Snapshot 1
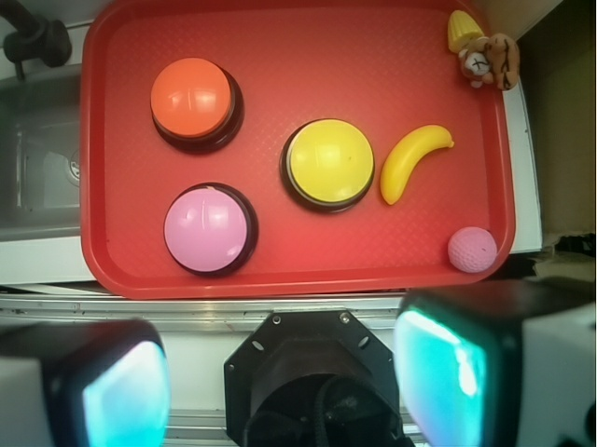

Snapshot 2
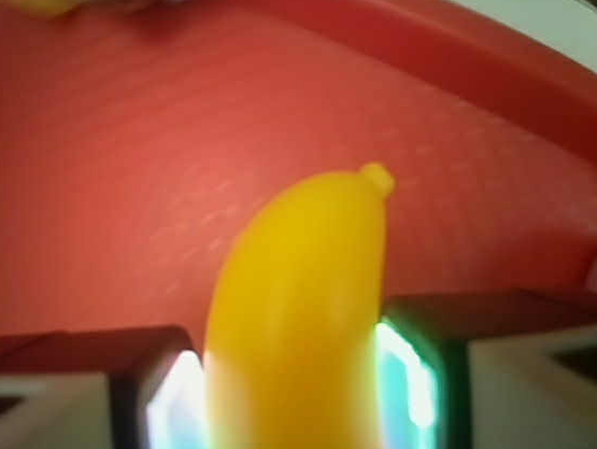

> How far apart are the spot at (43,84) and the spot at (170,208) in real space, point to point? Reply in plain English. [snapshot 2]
It comes to 6.8 cm.
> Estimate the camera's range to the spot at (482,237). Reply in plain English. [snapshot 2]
Close to 10.8 cm.
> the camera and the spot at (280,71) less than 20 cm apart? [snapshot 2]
Yes.
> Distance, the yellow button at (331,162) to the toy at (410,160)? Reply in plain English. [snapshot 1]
Estimated: 7.6 cm.
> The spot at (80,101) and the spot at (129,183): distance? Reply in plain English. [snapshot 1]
roughly 9.7 cm
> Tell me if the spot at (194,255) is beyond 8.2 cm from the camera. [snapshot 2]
Yes.
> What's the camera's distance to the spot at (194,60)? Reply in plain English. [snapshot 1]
Around 26.0 cm.
